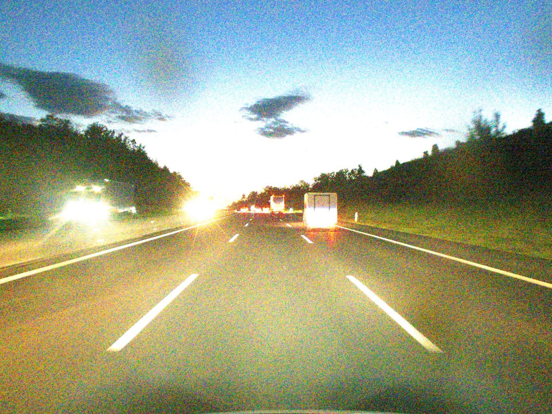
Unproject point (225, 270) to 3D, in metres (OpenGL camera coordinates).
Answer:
(-1.19, -1.45, -13.30)

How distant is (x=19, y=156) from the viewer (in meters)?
63.7

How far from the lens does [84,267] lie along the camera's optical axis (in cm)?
1371

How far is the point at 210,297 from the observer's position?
936cm

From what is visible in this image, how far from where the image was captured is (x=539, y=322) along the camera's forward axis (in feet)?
24.6

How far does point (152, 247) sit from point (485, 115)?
4199 centimetres

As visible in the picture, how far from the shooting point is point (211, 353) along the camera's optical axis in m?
5.87

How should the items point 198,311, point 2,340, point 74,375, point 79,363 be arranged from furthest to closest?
point 198,311
point 2,340
point 79,363
point 74,375

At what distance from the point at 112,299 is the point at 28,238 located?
7308 millimetres

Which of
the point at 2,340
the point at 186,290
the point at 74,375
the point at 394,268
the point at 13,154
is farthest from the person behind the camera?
the point at 13,154

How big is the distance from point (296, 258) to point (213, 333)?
32.1 feet

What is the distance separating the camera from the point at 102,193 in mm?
62340

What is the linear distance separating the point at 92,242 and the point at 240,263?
7911mm

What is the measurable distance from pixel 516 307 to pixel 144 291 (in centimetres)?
626

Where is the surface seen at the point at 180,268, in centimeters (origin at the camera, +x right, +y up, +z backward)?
(-239, -147, -1396)

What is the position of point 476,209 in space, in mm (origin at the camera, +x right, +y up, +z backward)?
(13579, -164, -37627)

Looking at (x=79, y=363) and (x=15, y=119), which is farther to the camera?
(x=15, y=119)

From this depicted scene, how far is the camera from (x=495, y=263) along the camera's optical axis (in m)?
15.2

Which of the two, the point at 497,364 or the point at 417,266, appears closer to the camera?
the point at 497,364

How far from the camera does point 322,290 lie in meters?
10.2

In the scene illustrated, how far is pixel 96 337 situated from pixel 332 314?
128 inches

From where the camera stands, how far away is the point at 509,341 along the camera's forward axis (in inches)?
257

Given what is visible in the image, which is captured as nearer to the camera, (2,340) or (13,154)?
(2,340)
